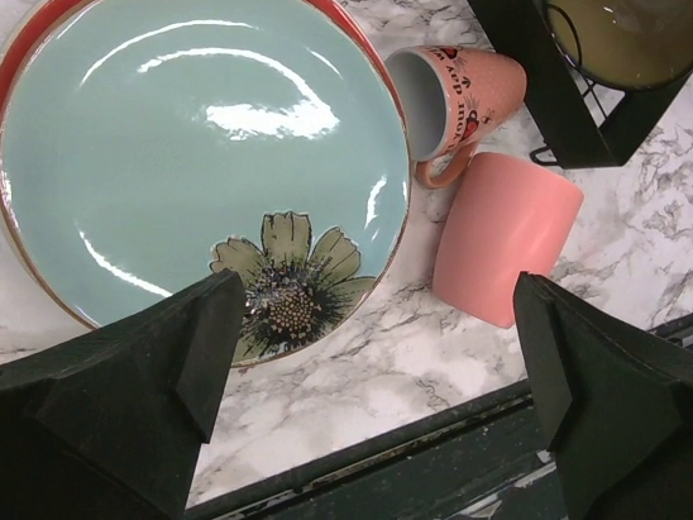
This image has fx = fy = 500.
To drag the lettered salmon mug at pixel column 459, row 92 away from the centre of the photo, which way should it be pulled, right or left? Right.
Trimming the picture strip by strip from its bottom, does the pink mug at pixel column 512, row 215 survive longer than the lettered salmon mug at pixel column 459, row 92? No.
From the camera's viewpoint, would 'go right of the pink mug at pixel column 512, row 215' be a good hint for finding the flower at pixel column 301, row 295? No.
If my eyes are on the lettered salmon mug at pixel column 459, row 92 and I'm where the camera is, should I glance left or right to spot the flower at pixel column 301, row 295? Left.
